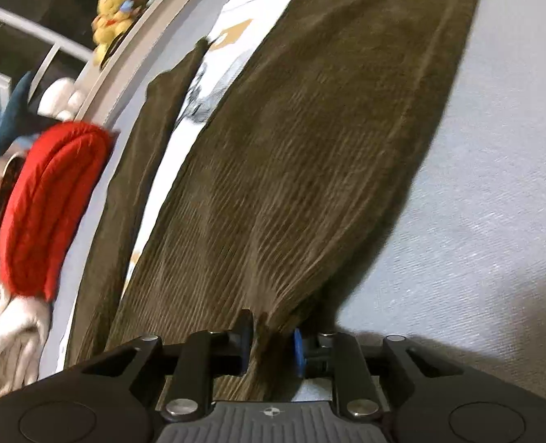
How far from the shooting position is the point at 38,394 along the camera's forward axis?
46mm

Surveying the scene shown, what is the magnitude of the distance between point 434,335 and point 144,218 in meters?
0.36

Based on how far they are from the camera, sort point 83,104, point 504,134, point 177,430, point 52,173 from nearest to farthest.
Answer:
point 177,430 < point 504,134 < point 52,173 < point 83,104

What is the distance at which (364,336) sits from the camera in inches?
4.97

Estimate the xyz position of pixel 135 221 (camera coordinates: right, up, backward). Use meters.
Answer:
(-0.182, 0.003, -0.376)

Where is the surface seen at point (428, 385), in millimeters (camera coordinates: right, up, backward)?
(37, -38, -57)

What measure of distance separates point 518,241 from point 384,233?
0.07 metres

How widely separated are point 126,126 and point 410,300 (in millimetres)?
867

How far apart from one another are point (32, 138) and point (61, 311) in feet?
1.88

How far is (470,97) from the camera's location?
0.445 feet

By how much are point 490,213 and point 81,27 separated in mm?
2263

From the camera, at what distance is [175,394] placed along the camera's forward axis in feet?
0.19

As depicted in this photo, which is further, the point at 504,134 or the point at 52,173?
the point at 52,173

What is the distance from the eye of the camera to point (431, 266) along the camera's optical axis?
128mm

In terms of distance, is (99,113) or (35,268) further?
(99,113)

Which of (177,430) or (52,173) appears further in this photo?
(52,173)

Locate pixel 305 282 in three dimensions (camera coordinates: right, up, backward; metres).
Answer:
(0.015, -0.027, -0.133)

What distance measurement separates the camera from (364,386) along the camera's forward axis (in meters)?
0.06

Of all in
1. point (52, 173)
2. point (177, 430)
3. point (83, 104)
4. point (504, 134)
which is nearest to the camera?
point (177, 430)

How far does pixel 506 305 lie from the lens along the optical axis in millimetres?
98

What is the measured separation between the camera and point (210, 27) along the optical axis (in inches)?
22.22

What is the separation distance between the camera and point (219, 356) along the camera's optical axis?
87mm

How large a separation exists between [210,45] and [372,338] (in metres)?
0.55
